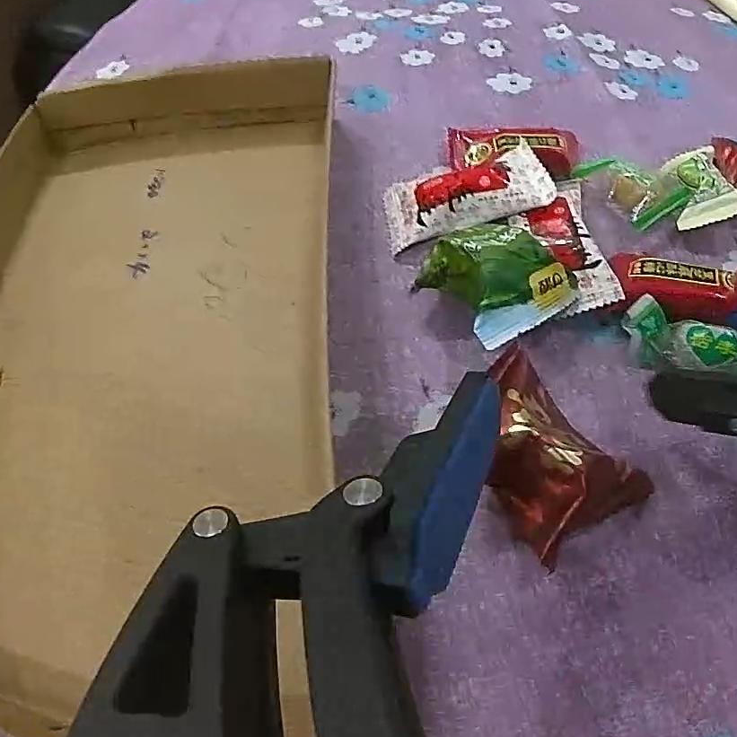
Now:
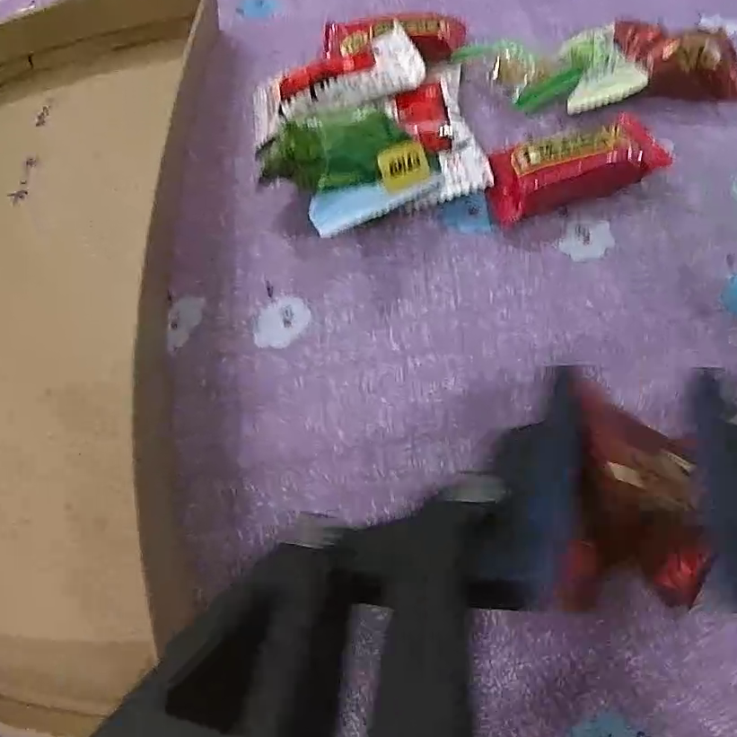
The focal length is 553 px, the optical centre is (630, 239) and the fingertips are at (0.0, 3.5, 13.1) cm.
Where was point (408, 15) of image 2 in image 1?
[529, 129]
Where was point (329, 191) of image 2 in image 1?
[490, 309]
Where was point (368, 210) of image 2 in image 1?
[524, 326]
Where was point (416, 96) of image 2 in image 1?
[546, 213]
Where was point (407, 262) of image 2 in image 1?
[550, 368]
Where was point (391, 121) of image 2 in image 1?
[537, 243]
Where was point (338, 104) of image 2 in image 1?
[475, 218]
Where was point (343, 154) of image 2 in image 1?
[500, 275]
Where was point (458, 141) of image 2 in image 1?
[590, 260]
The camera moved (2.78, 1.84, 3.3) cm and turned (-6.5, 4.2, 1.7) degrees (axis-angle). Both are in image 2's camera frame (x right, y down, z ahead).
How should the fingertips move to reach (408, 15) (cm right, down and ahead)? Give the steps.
In image 1: (529, 129)
Lens distortion: too large to triangulate
Depth ≈ 21.5 cm
Right of the camera ≈ -9.8 cm
Down from the camera ≈ -9.9 cm
From the fingertips = (right, down, depth) − fingertips = (-9.8, -9.9, 21.5) − (0.0, 3.5, 13.1) = (-9.8, -13.4, 8.4) cm
Is that point where the fingertips would close? no
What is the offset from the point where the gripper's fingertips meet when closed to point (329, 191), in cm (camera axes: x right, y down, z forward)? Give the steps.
In image 1: (490, 309)
Lens distortion: too large to triangulate
Depth ≈ 13.9 cm
Right of the camera ≈ -8.5 cm
Down from the camera ≈ -1.4 cm
From the fingertips = (right, down, depth) − fingertips = (-8.5, -1.4, 13.9) − (0.0, 3.5, 13.1) = (-8.5, -4.9, 0.8) cm
Is that point where the fingertips would close? no
